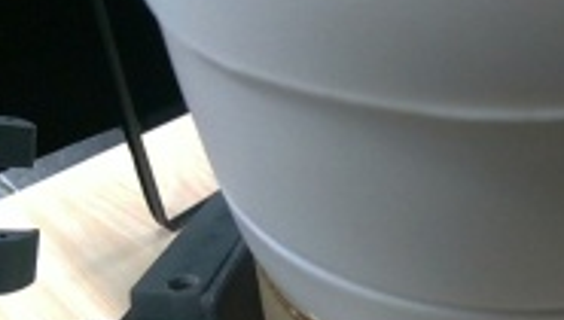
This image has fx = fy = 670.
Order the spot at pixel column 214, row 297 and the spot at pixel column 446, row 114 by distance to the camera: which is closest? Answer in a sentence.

The spot at pixel column 446, row 114 is in front.

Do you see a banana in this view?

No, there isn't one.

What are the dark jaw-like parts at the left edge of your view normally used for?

They are normally used for gripping and holding objects.

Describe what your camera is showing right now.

A large, smooth, pale grey-white rounded object with raised ridges fills much of the view, with a dark block, a thin bent black rod and a light wood-grain surface beside it, and dark gripper tips at the left edge.

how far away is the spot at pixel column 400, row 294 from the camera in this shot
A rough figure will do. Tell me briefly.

Close to 6 cm.

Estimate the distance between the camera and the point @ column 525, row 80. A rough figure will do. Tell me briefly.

Looks like 4 cm.

